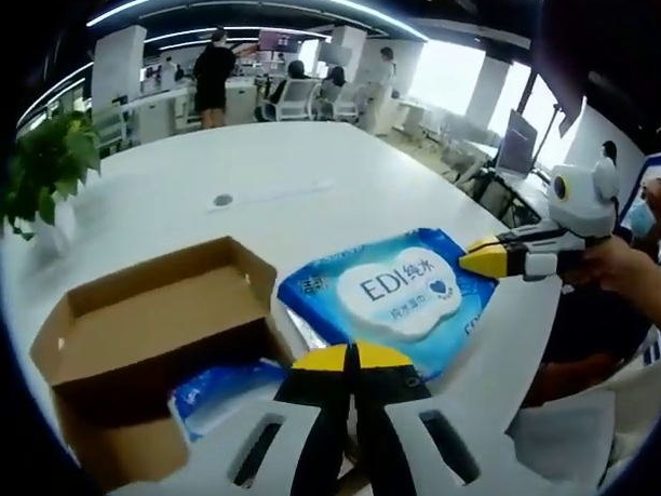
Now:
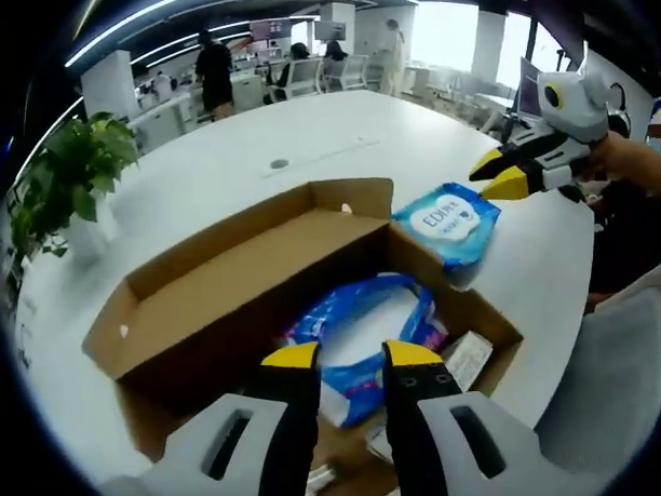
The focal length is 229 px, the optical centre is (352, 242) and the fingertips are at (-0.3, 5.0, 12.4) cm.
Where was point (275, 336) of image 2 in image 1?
[167, 390]
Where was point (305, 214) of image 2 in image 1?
[219, 269]
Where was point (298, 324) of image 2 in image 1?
[179, 389]
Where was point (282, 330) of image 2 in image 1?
[171, 387]
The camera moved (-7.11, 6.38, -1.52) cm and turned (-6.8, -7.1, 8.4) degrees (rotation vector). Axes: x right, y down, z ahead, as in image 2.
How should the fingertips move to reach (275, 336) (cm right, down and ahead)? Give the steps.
Match in image 1: (167, 390)
Lens distortion: too large to triangulate
Estimated depth ≈ 18.0 cm
Right of the camera ≈ -6.7 cm
Down from the camera ≈ 8.2 cm
From the fingertips = (right, down, depth) - fingertips = (-6.7, 8.2, 18.0) - (-0.3, 5.0, 12.4) = (-6.4, 3.2, 5.6) cm
Between the fingers? no
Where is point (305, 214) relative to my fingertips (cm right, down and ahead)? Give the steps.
Match in image 1: (219, 269)
Lens distortion: too large to triangulate
Estimated depth ≈ 30.2 cm
Right of the camera ≈ -6.4 cm
Down from the camera ≈ -3.8 cm
From the fingertips = (right, down, depth) - fingertips = (-6.4, -3.8, 30.2) - (-0.3, 5.0, 12.4) = (-6.1, -8.8, 17.8) cm
Between the fingers? no
